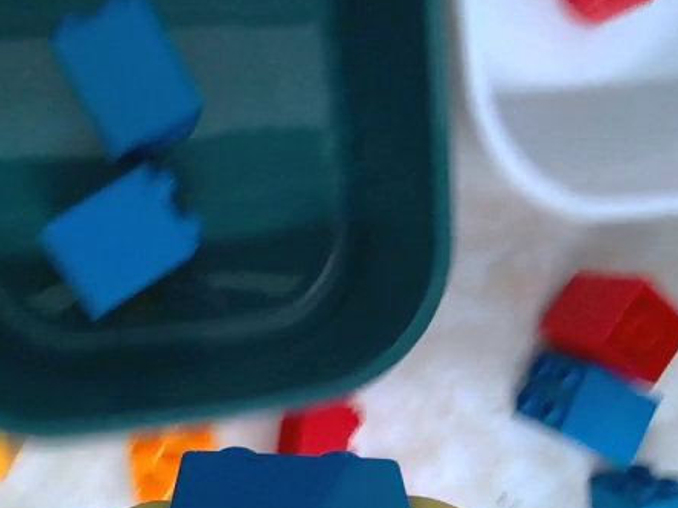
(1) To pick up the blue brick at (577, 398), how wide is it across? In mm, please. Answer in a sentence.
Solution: A gripper closing on the blue brick at (577, 398) needs an opening of about 30 mm.
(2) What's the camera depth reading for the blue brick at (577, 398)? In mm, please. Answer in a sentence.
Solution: Measured from the camera, the blue brick at (577, 398) is 236 mm away.
